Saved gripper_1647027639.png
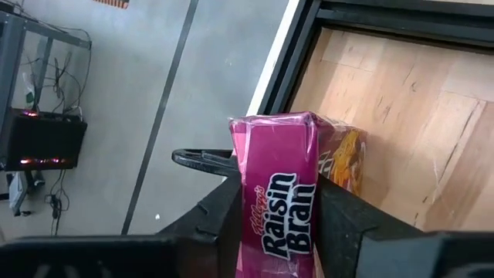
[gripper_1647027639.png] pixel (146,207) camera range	179 centimeters
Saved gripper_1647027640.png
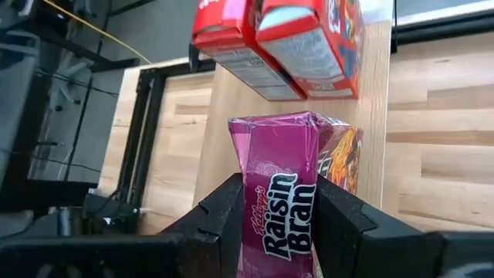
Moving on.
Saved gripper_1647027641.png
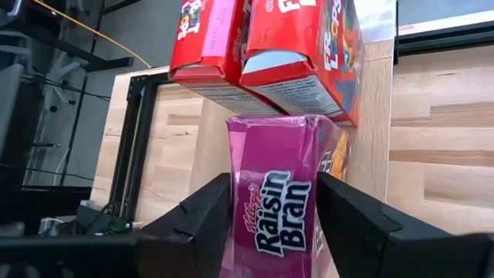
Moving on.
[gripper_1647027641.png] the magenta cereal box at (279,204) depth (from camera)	9 centimeters
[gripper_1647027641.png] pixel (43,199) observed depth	77 centimeters
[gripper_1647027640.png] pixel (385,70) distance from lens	22 centimeters
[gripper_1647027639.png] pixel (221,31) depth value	145 centimeters
